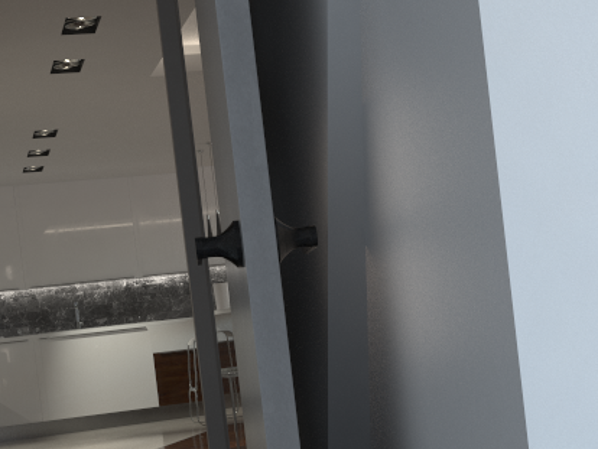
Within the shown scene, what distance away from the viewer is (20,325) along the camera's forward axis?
42.7 ft

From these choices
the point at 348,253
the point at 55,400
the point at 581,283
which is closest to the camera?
the point at 581,283

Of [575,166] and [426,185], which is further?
[426,185]

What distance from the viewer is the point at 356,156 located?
1.71m

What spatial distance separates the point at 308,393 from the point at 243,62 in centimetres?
74

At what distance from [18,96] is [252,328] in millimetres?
7105

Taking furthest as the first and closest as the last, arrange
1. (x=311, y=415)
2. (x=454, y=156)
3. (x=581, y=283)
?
1. (x=311, y=415)
2. (x=454, y=156)
3. (x=581, y=283)

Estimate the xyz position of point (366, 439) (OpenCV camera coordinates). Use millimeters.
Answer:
(105, 337, 1968)

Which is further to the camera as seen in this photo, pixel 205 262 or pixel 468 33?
pixel 205 262

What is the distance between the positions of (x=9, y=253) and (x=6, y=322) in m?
0.76

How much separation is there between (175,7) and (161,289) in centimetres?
887

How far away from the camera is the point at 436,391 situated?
4.35ft

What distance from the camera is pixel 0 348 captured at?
40.3 ft

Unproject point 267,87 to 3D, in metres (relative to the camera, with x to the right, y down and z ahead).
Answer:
(-0.05, -0.23, 2.21)

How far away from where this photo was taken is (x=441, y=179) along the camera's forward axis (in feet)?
3.90

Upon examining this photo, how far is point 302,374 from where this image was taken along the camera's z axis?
2157 mm

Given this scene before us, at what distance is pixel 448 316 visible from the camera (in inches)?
48.0

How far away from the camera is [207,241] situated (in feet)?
5.26

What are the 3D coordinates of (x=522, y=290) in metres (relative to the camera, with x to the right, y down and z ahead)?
(0.17, 0.05, 0.96)

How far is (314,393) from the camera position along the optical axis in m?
2.04

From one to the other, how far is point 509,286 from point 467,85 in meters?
0.18

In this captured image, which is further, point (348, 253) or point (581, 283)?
point (348, 253)

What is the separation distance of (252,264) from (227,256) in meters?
0.08
